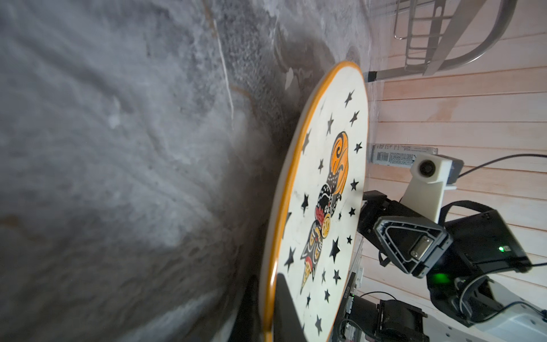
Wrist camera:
(1) Could you estimate how far the spot at (x=121, y=246) is from the camera? Round it.
Solution: Around 5 cm.
(2) Give the depth of the spot at (x=205, y=233) relative to the camera. Round it.
Solution: Around 7 cm.
(3) Depth difference? the spot at (x=457, y=329) vs. the spot at (x=184, y=249). Round it.
Solution: Around 30 cm.
(4) Find which of the spot at (x=227, y=226) and the spot at (x=365, y=328) lies farther from the camera.
Solution: The spot at (x=365, y=328).
(5) the camera and the spot at (x=255, y=199) less than 5 cm apart?
Solution: No.
